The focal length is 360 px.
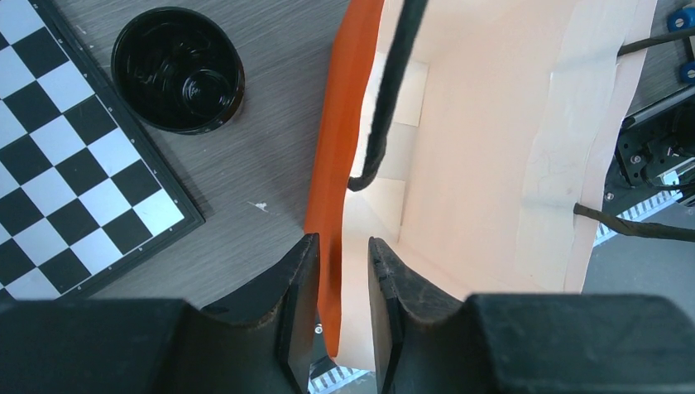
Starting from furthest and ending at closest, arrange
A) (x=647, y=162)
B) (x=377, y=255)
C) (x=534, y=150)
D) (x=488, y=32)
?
(x=647, y=162), (x=488, y=32), (x=534, y=150), (x=377, y=255)

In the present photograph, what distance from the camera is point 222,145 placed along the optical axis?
379mm

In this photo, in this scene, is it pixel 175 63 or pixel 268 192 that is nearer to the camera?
pixel 175 63

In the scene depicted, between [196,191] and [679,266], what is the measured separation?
62.2 centimetres

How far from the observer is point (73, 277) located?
1.149 ft

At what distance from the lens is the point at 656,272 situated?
0.470 metres

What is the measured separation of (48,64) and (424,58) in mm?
365

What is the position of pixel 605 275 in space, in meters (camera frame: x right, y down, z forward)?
(0.335, 0.102, 0.459)

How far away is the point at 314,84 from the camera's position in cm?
38.7

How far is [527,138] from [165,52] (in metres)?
0.297

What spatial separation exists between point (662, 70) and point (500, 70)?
12.60 inches

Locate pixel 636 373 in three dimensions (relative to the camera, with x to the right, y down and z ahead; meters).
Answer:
(0.024, 0.015, 0.030)

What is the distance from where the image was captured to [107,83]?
339mm

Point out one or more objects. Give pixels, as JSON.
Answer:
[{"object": "orange bag", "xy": [333, 164]}]

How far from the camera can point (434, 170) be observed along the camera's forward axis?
0.366 meters

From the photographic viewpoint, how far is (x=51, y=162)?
33.8 centimetres

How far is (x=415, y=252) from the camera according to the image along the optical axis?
14.76 inches

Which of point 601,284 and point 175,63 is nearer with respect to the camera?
point 175,63
